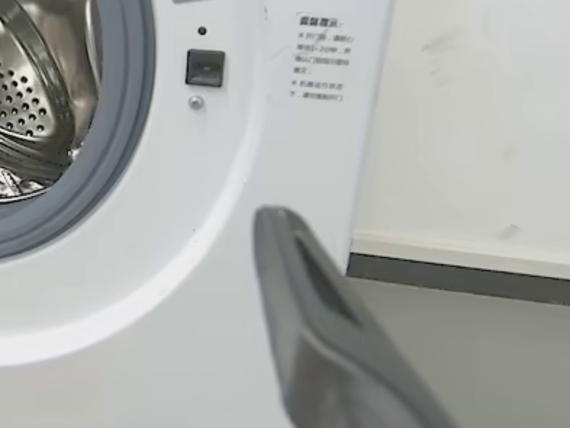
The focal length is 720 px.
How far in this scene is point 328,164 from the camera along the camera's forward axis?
1.420 feet

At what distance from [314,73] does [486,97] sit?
0.686m

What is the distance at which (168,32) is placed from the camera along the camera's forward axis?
0.420 metres

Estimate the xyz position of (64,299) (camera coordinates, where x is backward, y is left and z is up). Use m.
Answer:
(-0.506, 0.159, -0.063)

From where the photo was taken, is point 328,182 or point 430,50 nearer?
point 328,182

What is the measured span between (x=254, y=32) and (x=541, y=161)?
758mm

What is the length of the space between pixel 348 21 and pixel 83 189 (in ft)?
0.653

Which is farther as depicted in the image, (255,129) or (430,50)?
(430,50)

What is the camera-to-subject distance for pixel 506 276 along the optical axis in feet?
3.810

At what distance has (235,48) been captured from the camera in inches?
16.61

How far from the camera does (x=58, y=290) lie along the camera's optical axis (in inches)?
19.84

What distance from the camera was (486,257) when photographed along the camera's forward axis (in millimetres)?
1140

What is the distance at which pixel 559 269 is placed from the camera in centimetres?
114.4

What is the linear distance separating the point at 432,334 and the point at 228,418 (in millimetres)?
583

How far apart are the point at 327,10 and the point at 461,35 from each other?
0.660 meters

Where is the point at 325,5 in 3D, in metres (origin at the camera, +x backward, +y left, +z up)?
(-0.391, -0.020, 0.110)

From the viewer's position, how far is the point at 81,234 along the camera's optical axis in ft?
1.588

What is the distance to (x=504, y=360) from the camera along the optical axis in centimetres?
103.7

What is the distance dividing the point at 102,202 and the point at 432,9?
2.157 ft

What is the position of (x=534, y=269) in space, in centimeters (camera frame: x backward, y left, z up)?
(-114.5, -34.4, -7.7)
